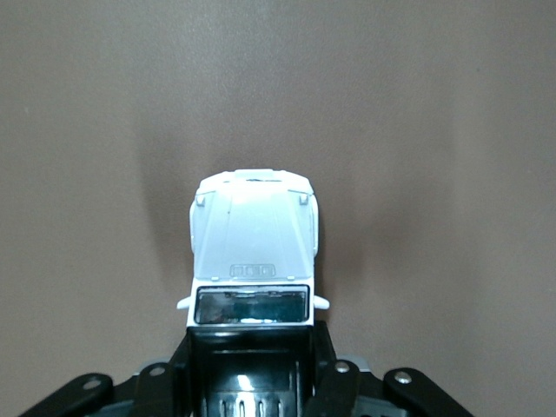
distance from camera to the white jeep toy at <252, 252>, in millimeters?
About 125 millimeters.
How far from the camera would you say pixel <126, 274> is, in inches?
6.4 inches.
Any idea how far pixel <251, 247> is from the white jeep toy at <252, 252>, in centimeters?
roughly 0.2 centimeters
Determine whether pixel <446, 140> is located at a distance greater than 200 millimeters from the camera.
No.
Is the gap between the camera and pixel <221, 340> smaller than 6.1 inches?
Yes.
